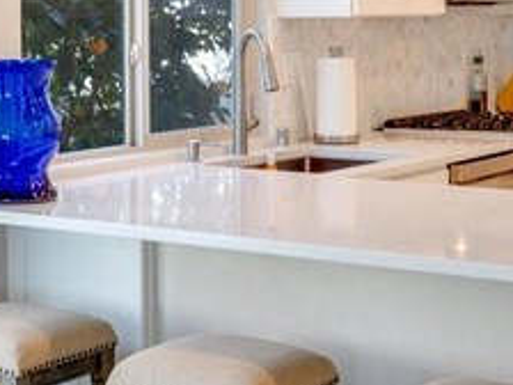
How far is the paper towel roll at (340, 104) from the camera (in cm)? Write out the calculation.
Endpoints: (337, 55), (336, 143)
Physical size ≈ 31.8 cm
Size in the image = √((337 − 336)² + (143 − 55)²) = 88 px
Focal length ≈ 1320 px
Depth = focal length × physical size ÷ size in the image = 1320 × 31.8 ÷ 88 = 477.0 cm
